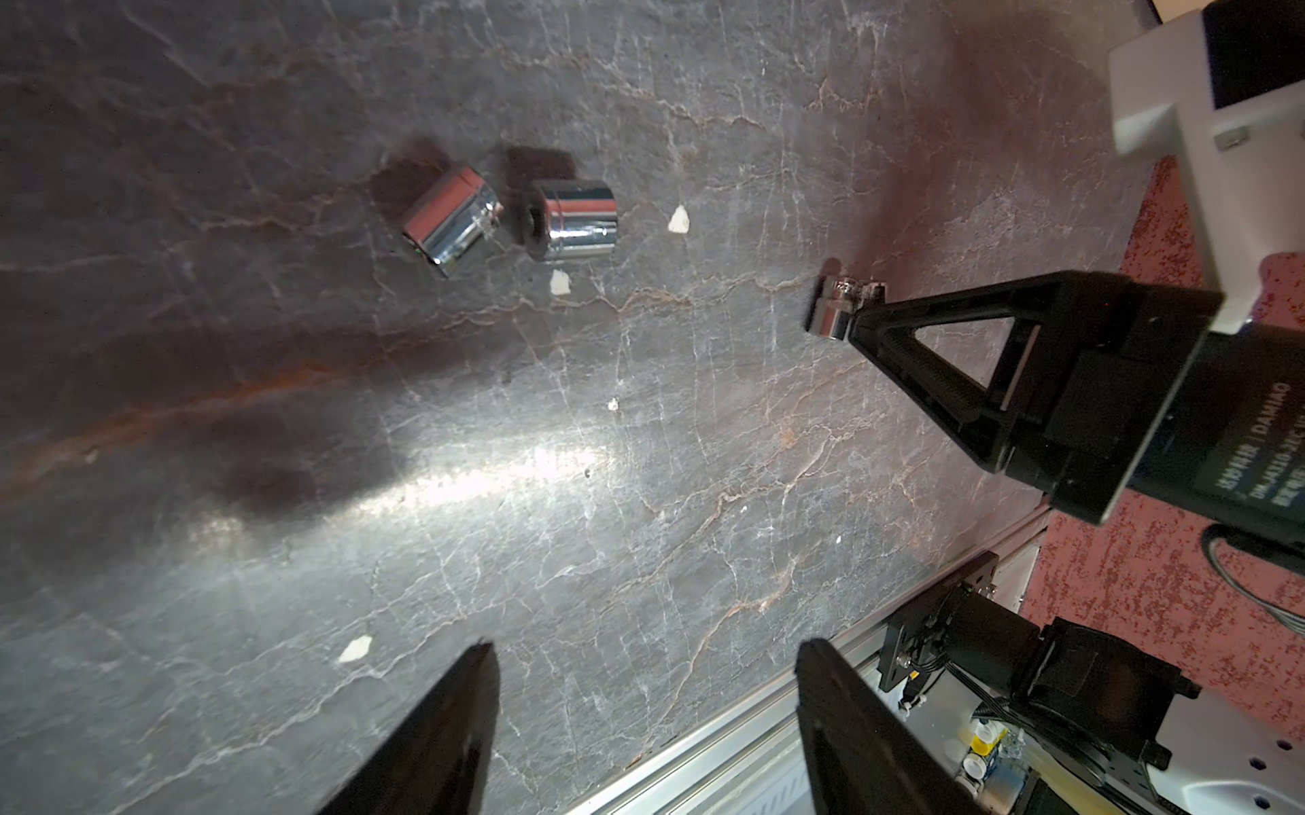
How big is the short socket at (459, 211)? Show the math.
True size: about 2.1 cm
Opposite edges: (419, 251), (487, 184)
Size in pixels = sqrt((487 - 419)^2 + (251 - 184)^2) = 95 px
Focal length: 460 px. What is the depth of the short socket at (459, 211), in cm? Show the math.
Distance from the camera = focal length * true size / size in pixels = 460 * 2.1 / 95 = 10.2 cm
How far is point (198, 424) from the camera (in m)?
0.100
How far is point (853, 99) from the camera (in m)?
0.191
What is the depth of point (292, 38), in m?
0.093
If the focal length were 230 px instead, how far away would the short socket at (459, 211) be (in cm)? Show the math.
Distance from the camera = focal length * true size / size in pixels = 230 * 2.1 / 95 = 5.1 cm
